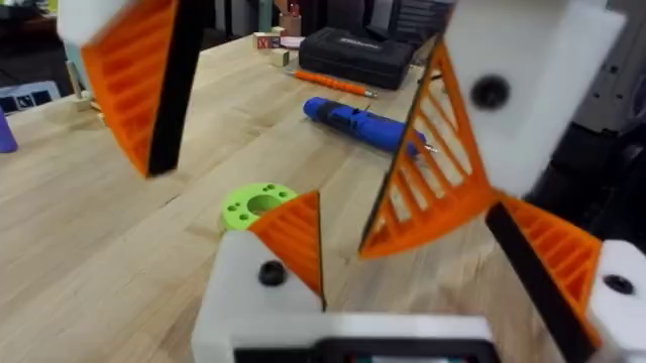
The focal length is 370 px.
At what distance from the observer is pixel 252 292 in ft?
0.339

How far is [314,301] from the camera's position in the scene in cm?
10.4

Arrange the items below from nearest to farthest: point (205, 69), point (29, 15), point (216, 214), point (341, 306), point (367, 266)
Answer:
point (341, 306) < point (367, 266) < point (216, 214) < point (205, 69) < point (29, 15)

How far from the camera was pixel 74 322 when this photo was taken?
0.957 ft

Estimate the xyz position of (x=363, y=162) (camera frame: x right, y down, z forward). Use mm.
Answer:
(63, -33, 533)

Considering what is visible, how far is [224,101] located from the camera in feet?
2.117

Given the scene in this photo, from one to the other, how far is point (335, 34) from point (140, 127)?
75.6 centimetres

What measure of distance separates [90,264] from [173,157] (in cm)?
22.6

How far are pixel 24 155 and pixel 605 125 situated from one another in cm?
64.2

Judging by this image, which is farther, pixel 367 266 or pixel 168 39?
pixel 367 266

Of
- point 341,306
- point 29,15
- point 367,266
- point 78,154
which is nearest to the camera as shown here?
point 341,306

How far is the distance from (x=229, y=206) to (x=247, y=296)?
303 millimetres

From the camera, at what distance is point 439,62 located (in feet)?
0.455

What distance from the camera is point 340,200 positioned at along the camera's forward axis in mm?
456

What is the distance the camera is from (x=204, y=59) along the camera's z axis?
800mm

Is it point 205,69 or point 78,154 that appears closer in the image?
point 78,154

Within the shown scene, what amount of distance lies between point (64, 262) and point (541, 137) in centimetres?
38.4

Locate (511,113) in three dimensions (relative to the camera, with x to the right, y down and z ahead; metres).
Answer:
(0.068, -0.025, 0.130)

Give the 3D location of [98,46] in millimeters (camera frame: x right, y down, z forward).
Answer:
(-100, -62, 165)

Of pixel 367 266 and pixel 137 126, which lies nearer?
pixel 137 126

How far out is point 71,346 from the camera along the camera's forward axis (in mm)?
276

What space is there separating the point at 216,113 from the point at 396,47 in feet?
1.459

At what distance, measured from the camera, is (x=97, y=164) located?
0.458m
